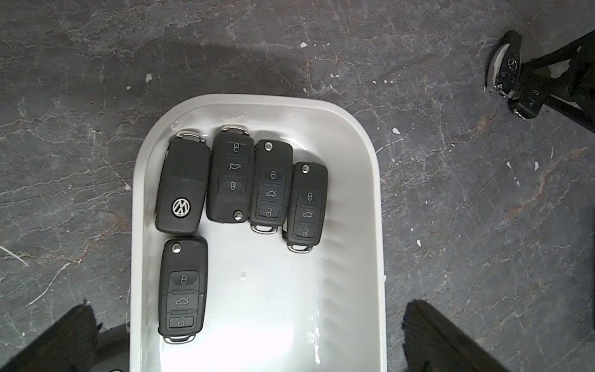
viewer distance to the point at (314, 88): 0.284 metres
camera depth of the point at (237, 369): 0.258 metres
distance camera to the point at (206, 156): 0.227 metres
distance camera to the point at (590, 178): 0.471 metres
line length the point at (463, 111) to the point at (237, 369): 0.324 metres
nearer of the point at (136, 246) and the point at (463, 111): the point at (136, 246)
depth at the point at (550, 82): 0.377 metres
distance between the point at (590, 178) and the point at (136, 246): 0.549 metres
